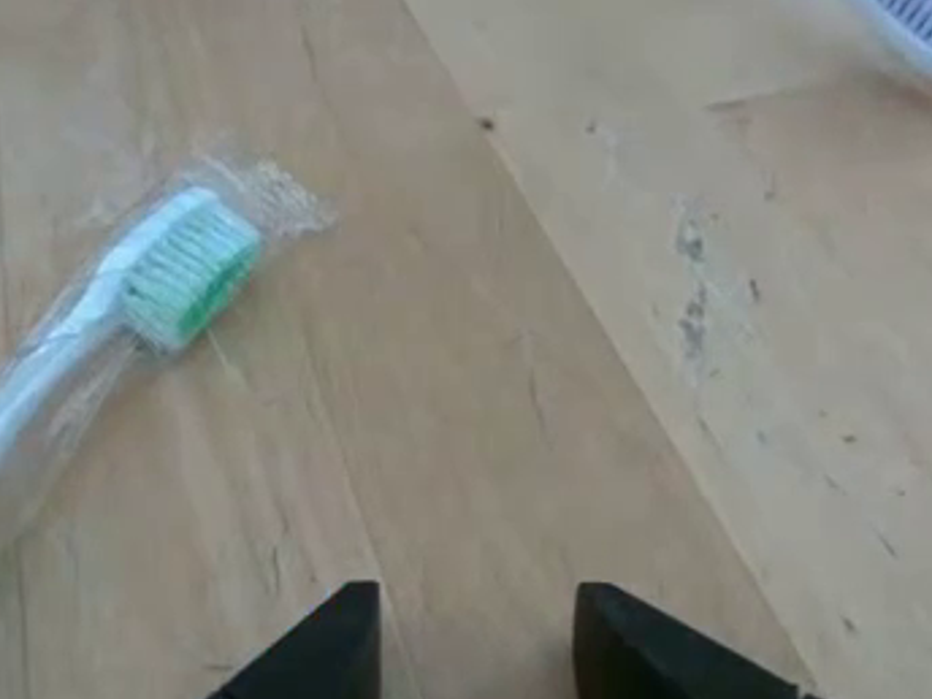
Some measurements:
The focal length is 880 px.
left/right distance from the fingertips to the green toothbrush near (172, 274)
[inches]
It comes to 1.8 inches to the left.
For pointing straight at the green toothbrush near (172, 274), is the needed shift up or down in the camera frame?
Up.
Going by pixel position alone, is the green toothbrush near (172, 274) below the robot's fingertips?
No.
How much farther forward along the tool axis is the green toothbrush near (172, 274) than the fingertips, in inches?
1.7 inches forward.
